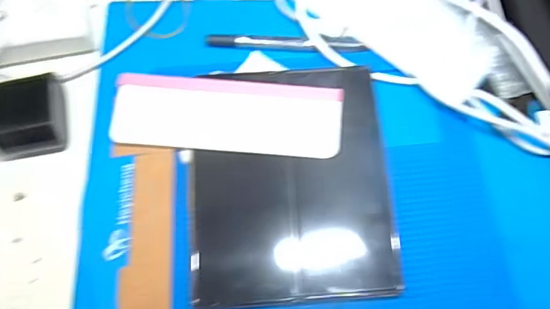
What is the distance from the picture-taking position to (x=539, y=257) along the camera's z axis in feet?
0.99

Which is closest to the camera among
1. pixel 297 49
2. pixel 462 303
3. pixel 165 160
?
pixel 462 303

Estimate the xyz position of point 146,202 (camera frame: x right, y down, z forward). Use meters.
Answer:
(-0.083, 0.031, 0.309)

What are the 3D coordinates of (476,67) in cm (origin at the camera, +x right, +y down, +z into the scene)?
(14.5, -6.2, 33.9)

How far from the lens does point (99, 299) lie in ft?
0.95

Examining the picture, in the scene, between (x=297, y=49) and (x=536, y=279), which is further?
(x=297, y=49)

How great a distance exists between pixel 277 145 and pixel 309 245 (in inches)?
2.71

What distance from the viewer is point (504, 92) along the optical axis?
339 millimetres

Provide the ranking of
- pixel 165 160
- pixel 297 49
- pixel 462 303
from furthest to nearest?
pixel 297 49 → pixel 165 160 → pixel 462 303

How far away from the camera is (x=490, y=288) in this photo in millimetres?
294

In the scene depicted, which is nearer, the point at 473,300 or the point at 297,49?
the point at 473,300

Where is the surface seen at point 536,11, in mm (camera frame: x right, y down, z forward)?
(191, -105, 343)

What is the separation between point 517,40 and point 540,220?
123mm

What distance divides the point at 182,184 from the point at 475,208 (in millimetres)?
193

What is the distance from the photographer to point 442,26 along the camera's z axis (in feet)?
1.12

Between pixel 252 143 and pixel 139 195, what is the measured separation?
80mm

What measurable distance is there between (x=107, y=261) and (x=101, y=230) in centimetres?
2.0

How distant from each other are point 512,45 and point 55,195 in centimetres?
32.7

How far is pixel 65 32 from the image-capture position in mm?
336

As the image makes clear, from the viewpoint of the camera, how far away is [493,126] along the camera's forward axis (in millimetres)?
326

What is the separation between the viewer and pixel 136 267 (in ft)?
0.97

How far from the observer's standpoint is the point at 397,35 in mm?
345
